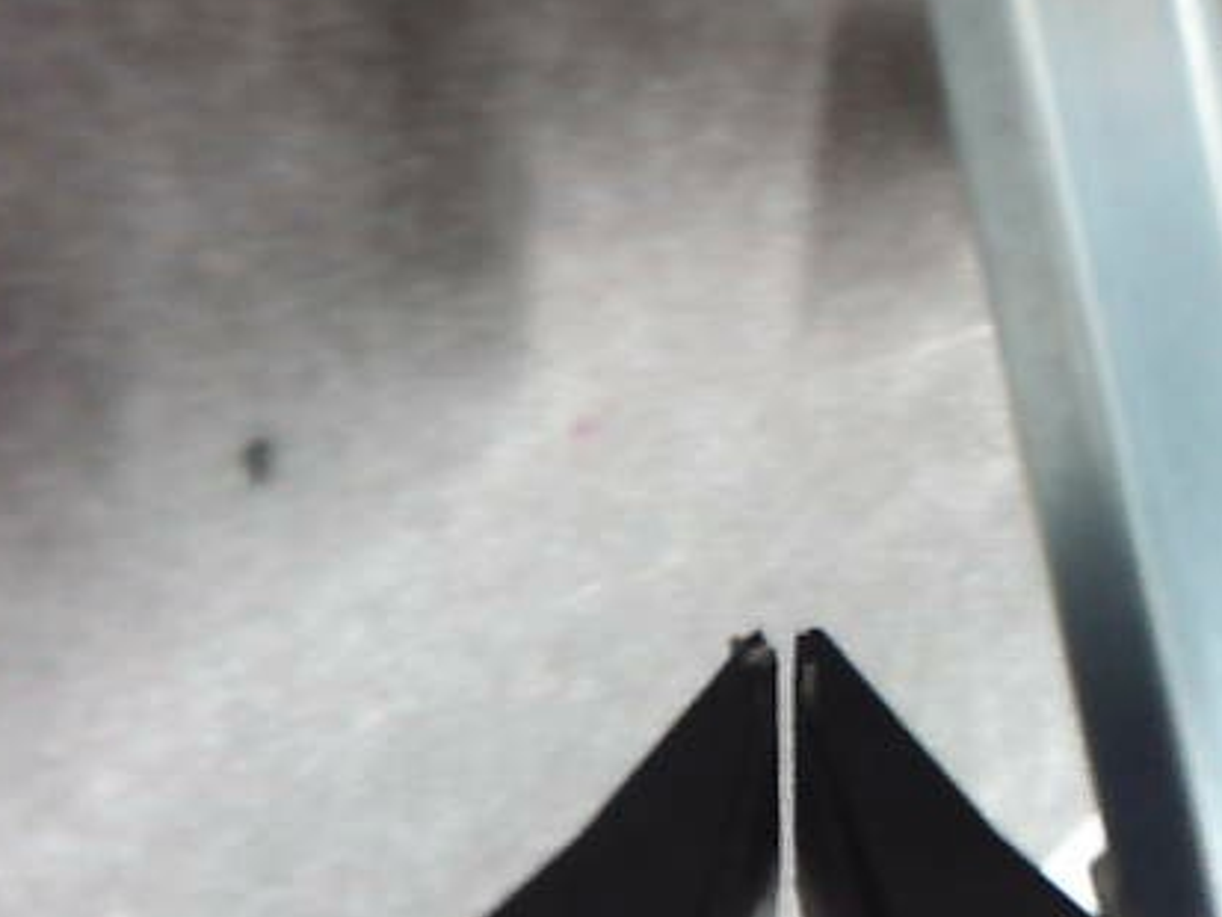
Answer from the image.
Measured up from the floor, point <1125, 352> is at 5.8 cm.
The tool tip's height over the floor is 4.9 cm.
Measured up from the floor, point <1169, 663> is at 6.9 cm.
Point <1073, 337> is 5.3 cm above the floor.
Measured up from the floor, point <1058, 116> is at 4.7 cm.
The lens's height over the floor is 11.2 cm.
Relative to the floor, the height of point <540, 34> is 0.0 cm.
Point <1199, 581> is 6.7 cm above the floor.
